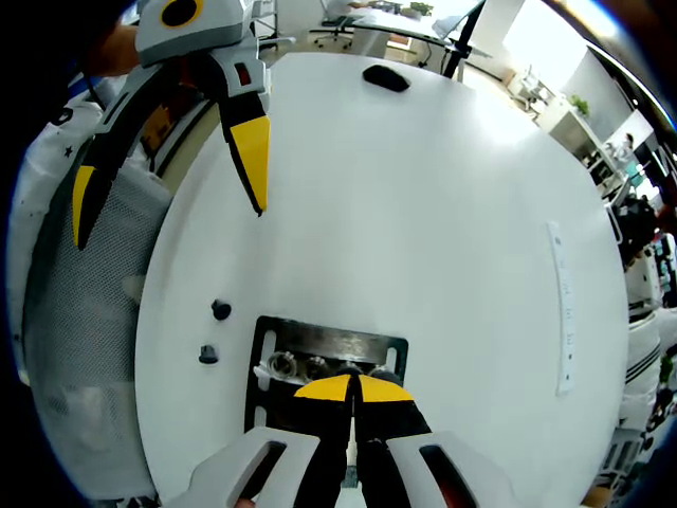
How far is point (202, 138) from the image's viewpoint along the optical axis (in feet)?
3.580

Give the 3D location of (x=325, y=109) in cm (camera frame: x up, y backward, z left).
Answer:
(25.1, -28.1, 3.7)

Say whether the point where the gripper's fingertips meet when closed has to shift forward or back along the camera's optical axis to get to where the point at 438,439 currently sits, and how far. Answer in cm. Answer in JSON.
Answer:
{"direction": "back", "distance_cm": 7.4}

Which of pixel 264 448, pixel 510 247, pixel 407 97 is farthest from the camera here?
pixel 407 97

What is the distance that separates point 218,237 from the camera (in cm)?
20.6

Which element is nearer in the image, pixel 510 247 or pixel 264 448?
pixel 264 448

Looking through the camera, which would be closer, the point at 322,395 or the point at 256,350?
the point at 322,395

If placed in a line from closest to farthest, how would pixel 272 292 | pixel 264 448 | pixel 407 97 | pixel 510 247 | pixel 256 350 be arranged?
1. pixel 264 448
2. pixel 256 350
3. pixel 272 292
4. pixel 510 247
5. pixel 407 97

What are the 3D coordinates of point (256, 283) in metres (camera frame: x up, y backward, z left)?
(-0.011, -0.198, 0.087)

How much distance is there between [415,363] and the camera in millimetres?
193

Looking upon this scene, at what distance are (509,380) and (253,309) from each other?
295 millimetres

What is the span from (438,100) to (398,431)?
20.47 inches

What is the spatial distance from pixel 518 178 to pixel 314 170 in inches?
14.07

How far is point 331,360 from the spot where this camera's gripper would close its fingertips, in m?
0.025

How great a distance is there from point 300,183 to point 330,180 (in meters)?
0.034

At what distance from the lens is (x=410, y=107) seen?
31.0 cm

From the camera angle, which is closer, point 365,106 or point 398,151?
point 398,151

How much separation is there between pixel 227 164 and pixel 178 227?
10.1 centimetres

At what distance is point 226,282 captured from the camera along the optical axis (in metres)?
0.195

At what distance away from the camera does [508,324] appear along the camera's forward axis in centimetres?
21.5

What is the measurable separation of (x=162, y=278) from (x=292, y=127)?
0.844ft

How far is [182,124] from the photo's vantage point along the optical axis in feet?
3.416

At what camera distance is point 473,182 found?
270mm

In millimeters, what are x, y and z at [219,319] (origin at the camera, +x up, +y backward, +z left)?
(-43, -177, 118)

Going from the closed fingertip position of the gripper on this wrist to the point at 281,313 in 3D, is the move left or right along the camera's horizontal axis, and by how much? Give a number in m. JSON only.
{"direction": "left", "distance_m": 0.064}

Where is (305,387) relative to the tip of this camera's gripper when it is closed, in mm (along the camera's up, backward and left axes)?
(11, 38, 23)

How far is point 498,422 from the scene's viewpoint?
7.06 inches
